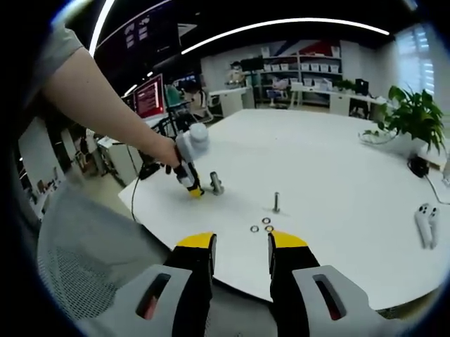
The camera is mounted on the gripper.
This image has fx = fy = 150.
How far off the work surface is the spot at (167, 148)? Approx. 17.6 cm
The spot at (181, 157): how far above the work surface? Approx. 14.4 cm
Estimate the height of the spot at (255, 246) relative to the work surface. Approx. 0.0 cm
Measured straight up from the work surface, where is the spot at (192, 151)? Approx. 15.4 cm
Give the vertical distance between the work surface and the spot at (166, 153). Approx. 16.8 cm
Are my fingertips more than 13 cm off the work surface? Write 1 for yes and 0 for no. 1
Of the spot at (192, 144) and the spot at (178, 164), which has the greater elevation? The spot at (192, 144)
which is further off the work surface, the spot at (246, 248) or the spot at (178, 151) The spot at (178, 151)
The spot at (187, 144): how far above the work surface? Approx. 17.2 cm
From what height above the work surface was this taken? Approx. 28.2 cm
